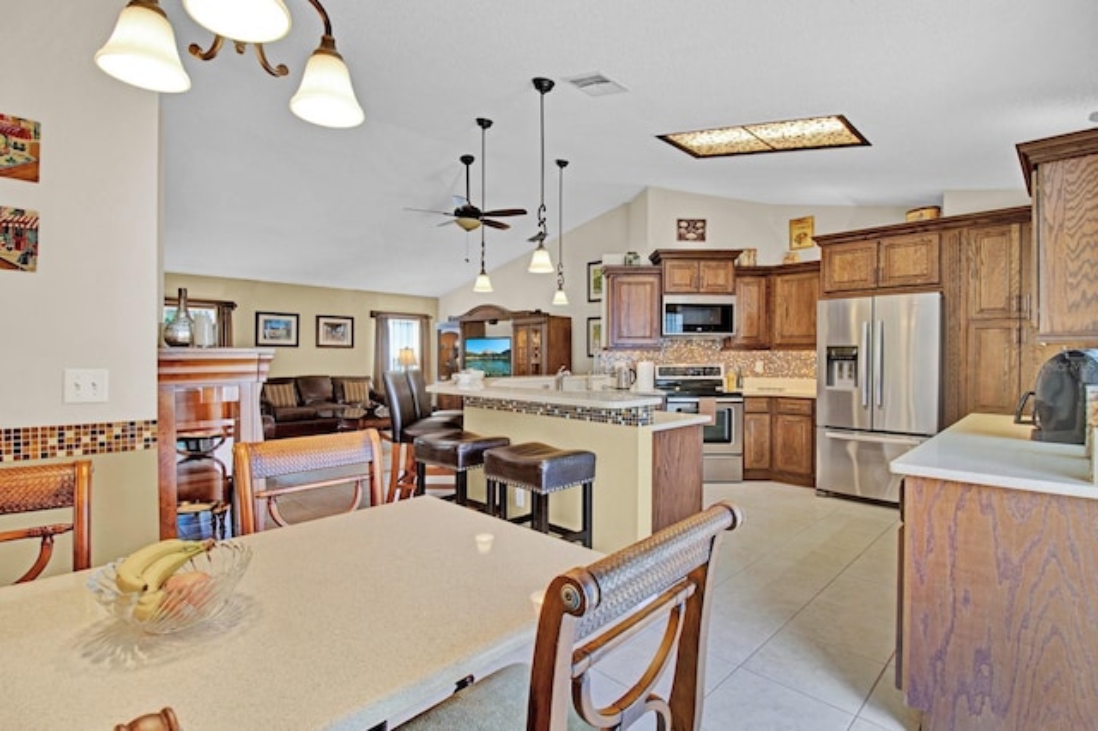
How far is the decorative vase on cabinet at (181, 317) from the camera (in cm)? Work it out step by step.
Opposite edges: (180, 287), (180, 347)
Physical size ≈ 28.1 cm
Size in the image = 347 − 287 = 60 px
Focal length ≈ 560 px
Depth = focal length × physical size ÷ size in the image = 560 × 28.1 ÷ 60 = 262.3 cm
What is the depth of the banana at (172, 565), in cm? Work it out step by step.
Opposite edges: (143, 592), (202, 541)
Physical size ≈ 13.2 cm
Size in the image = √((202 − 143)² + (592 − 541)²) = 78 px
Depth = focal length × physical size ÷ size in the image = 560 × 13.2 ÷ 78 = 94.8 cm
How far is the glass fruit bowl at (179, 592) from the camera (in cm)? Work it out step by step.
Opposite edges: (107, 612), (250, 547)
Physical size ≈ 25.7 cm
Size in the image = √((250 − 107)² + (612 − 547)²) = 157 px
Depth = focal length × physical size ÷ size in the image = 560 × 25.7 ÷ 157 = 91.7 cm
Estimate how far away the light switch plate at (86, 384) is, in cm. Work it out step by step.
Opposite edges: (63, 386), (108, 386)
Physical size ≈ 15.7 cm
Size in the image = 108 − 63 = 45 px
Depth = focal length × physical size ÷ size in the image = 560 × 15.7 ÷ 45 = 195.4 cm
